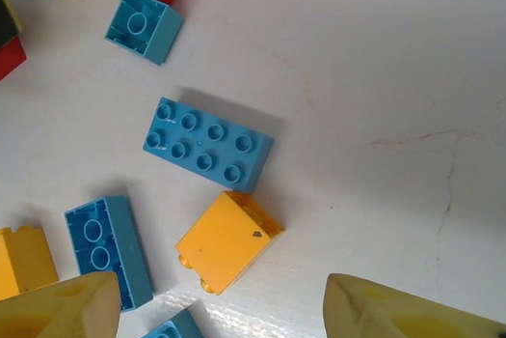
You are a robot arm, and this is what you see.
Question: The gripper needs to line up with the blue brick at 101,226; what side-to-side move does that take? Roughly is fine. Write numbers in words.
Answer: sixty-eight millimetres left

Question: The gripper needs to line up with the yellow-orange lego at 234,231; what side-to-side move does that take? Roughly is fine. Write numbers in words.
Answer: six millimetres right

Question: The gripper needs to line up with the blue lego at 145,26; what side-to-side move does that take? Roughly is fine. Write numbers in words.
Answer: forty-three millimetres left

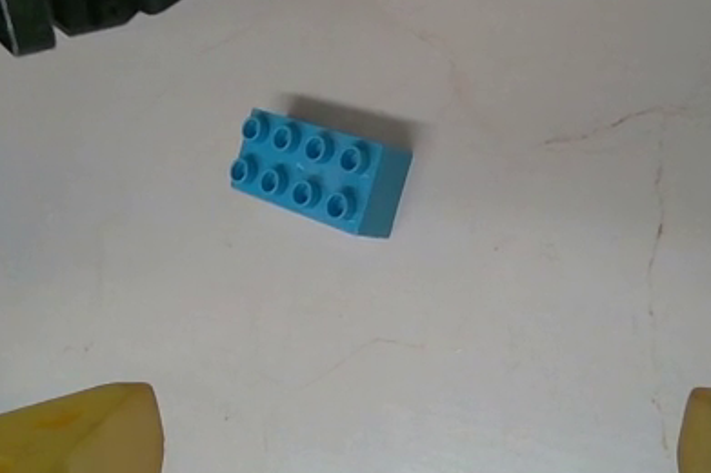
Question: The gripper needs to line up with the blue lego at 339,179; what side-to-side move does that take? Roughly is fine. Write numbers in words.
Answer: twenty-seven millimetres left

